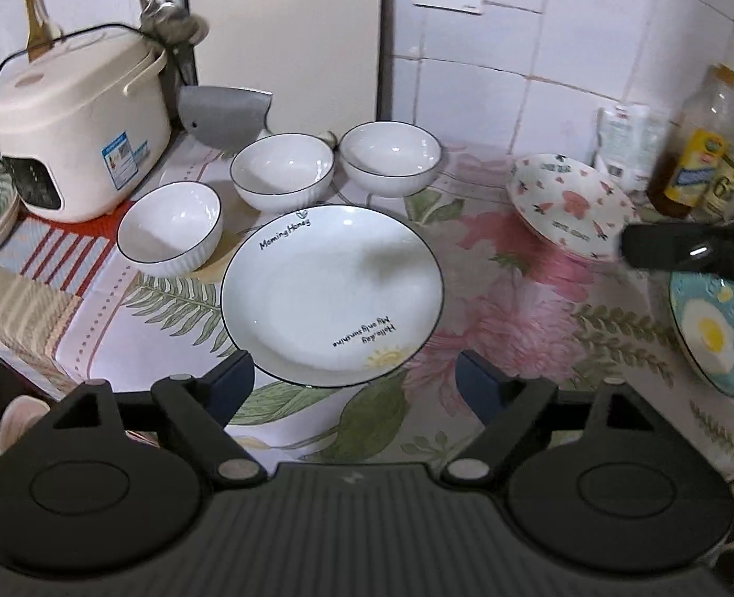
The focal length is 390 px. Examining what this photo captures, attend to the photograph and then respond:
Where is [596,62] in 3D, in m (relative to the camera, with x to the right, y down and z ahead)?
(0.312, -0.303, 0.382)

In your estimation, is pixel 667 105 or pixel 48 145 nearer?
pixel 48 145

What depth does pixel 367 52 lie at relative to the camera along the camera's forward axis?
1.343ft

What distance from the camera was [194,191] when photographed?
15.26 inches

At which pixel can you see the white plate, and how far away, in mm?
(332,294), 380 mm

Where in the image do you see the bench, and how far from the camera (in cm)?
(504, 318), 36.8 cm

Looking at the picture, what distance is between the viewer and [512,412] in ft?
0.269

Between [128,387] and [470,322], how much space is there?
1.094 ft

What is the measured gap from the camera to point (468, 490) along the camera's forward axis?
0.195 feet

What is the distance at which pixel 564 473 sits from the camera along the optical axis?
0.058m

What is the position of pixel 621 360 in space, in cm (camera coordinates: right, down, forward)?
(26.1, 6.9, 33.8)

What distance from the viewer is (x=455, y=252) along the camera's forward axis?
41.6cm

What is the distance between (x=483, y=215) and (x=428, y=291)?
156mm

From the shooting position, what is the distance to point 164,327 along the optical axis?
0.353m

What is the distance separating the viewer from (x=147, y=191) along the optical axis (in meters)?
0.466

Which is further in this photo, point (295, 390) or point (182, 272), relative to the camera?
point (182, 272)

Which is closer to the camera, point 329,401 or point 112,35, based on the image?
point 329,401

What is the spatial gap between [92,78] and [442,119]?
1.537ft

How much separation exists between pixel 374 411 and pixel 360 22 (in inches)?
16.74
